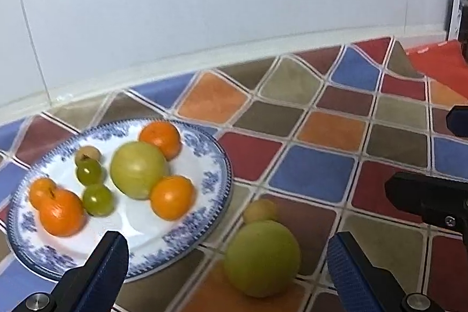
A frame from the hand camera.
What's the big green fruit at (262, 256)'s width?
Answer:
4.5 centimetres
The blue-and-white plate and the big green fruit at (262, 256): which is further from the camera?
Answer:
The blue-and-white plate
